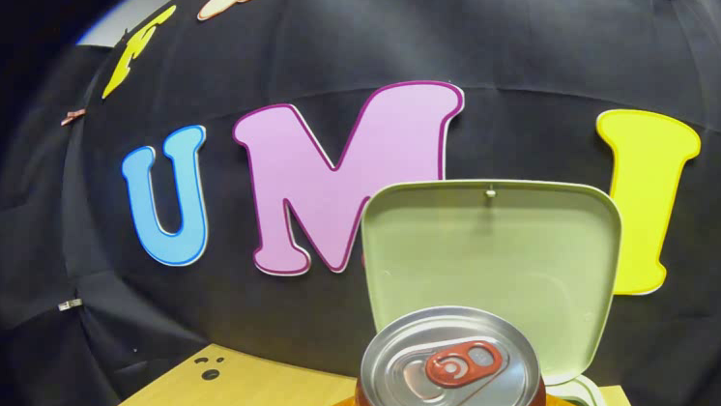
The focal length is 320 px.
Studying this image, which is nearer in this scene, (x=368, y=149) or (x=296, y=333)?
(x=368, y=149)

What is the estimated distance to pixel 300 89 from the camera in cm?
43.5

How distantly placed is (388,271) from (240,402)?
639 millimetres

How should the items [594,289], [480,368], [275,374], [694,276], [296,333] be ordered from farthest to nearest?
[275,374]
[296,333]
[694,276]
[594,289]
[480,368]

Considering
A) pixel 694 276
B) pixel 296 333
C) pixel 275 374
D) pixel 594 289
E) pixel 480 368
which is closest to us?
pixel 480 368

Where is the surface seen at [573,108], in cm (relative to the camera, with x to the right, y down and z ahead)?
(24.6, -14.9, 30.3)

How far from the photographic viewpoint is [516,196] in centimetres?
18.8

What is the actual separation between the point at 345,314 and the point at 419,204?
376 mm

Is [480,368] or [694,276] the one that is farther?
[694,276]

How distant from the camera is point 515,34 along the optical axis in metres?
0.31

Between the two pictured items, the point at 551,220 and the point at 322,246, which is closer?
the point at 551,220

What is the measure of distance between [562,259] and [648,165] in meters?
0.26

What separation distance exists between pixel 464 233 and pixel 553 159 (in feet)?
0.72

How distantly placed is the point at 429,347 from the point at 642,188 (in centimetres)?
39.3

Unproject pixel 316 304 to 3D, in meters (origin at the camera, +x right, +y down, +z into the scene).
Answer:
(-0.086, 0.199, 0.529)

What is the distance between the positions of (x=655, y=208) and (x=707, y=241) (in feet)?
0.45

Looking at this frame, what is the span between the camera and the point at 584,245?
171mm

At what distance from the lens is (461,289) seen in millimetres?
215

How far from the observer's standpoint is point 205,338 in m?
0.82

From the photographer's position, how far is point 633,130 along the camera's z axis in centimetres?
26.9

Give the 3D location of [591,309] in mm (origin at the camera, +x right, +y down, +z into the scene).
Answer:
(171, 86, 170)

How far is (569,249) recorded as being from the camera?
17.6 centimetres

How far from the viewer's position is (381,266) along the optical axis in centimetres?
23.9
